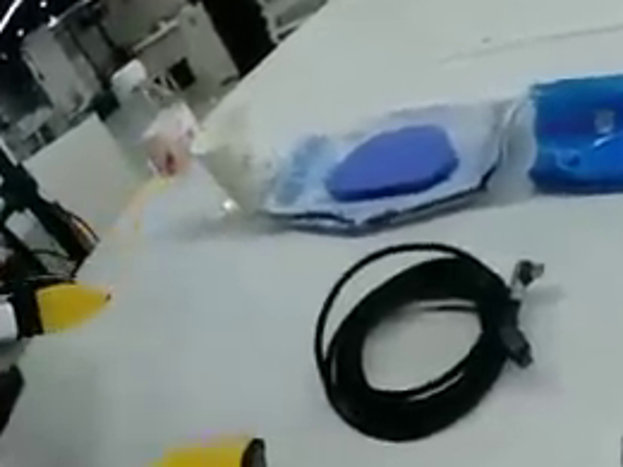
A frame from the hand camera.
Q1. Taking depth into account, what's the distance between pixel x=341, y=240 and pixel x=576, y=247? No need to be exact. Spell it out.
A1. Seventeen centimetres.

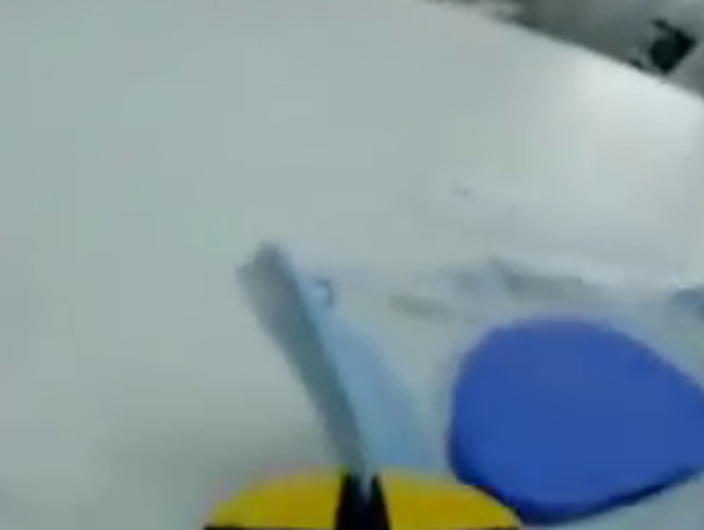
Q2. Taking depth into account, what's the distance between pixel x=586, y=64 and pixel x=689, y=48? No need to be exact. Spell it out.
A2. One hundred forty-six centimetres.

